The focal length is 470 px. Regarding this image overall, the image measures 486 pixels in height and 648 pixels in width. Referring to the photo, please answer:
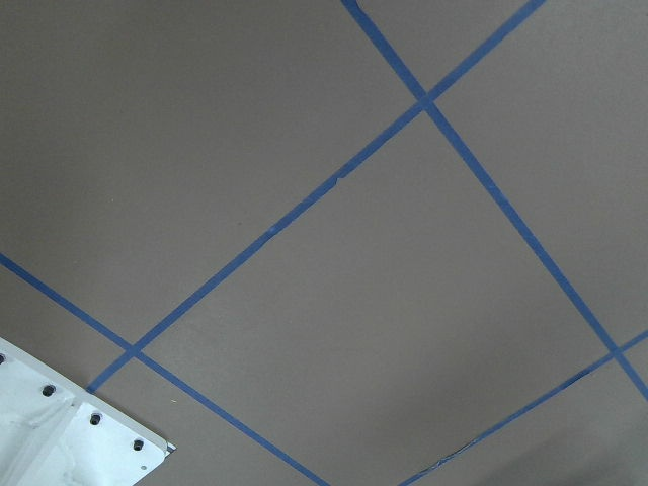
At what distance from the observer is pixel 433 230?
46.9 centimetres

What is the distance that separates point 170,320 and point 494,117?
37.5 cm

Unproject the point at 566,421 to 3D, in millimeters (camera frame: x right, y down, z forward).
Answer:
(309, 225, 601)

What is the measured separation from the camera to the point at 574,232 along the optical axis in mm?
482

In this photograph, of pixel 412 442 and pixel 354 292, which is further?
pixel 412 442

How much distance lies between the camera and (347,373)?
1.771 ft

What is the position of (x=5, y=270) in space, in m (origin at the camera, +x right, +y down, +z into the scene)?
(-0.309, 0.024, 0.454)

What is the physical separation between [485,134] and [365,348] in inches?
10.17

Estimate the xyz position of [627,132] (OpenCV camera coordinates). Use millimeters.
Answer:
(283, -106, 439)

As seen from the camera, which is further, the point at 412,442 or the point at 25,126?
the point at 412,442

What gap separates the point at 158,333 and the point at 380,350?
241mm

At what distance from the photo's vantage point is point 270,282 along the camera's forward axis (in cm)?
48.1

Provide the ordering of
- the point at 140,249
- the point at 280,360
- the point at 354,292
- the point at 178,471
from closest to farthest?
the point at 140,249, the point at 354,292, the point at 280,360, the point at 178,471

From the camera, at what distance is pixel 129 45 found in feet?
1.236

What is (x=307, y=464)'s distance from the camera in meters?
0.601

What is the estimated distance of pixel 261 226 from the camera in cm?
45.3

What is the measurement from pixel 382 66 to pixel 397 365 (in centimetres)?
32.3

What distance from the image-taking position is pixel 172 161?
0.420 metres

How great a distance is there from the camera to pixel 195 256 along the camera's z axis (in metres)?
0.462

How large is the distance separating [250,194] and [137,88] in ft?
0.425

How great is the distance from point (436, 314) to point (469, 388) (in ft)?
0.393

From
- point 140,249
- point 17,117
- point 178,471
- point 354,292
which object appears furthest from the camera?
point 178,471

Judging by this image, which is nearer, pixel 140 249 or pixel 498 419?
pixel 140 249
